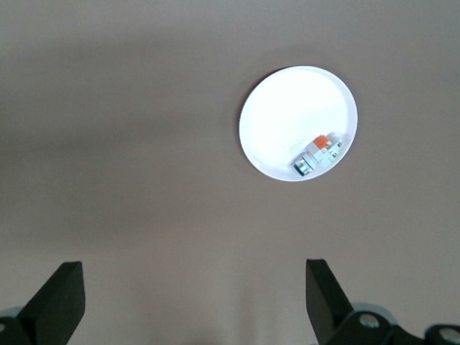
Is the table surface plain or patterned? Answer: The surface is plain, with only soft shadows and reflections on it.
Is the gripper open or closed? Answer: The gripper is open.
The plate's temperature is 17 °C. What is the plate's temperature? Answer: The plate's temperature is 17 °C.
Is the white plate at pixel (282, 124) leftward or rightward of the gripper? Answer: right
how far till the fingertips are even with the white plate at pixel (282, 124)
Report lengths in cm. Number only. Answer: 42.8
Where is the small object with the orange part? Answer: It is on the round white plate.
